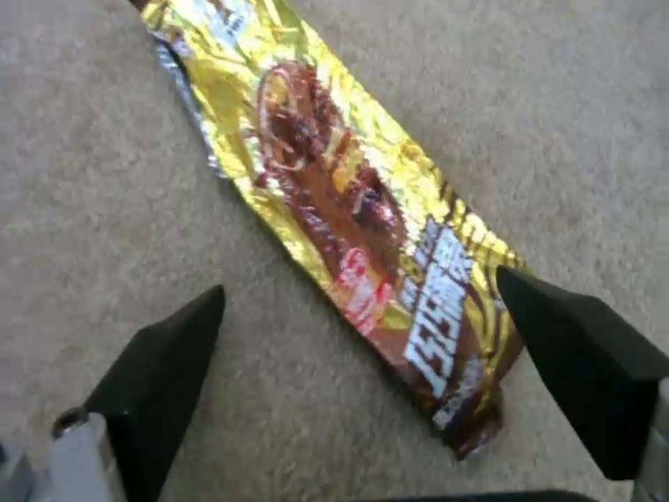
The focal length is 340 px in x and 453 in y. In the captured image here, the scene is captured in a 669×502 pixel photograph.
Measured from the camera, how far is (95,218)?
0.416 ft

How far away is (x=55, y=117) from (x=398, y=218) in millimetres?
143

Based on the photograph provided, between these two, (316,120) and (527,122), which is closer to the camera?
(316,120)

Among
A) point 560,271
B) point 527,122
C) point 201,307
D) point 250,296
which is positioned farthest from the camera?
point 527,122

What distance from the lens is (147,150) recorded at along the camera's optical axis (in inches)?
5.62

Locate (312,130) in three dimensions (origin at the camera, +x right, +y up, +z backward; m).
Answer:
(-0.009, 0.039, -0.151)

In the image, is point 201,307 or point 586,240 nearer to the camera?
point 201,307

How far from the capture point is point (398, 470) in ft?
0.384

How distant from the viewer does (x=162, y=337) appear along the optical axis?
0.091m

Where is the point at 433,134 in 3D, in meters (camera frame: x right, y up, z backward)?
(0.054, 0.046, -0.186)

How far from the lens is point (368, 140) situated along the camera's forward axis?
5.97 inches

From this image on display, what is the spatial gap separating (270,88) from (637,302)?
196 mm

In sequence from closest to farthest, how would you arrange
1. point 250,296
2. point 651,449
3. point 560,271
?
1. point 651,449
2. point 250,296
3. point 560,271

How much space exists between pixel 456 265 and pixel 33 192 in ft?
0.532

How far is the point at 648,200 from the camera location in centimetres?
20.3

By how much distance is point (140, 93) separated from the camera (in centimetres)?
15.3

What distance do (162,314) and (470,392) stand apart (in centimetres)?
11.1

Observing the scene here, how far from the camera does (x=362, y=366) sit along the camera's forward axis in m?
0.129

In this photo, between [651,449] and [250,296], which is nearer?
[651,449]

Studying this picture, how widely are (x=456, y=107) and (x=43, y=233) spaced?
199 millimetres

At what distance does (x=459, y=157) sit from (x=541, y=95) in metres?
0.088

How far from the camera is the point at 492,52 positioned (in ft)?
0.751

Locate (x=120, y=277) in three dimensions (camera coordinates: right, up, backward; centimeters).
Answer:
(-7.6, -0.8, -12.1)
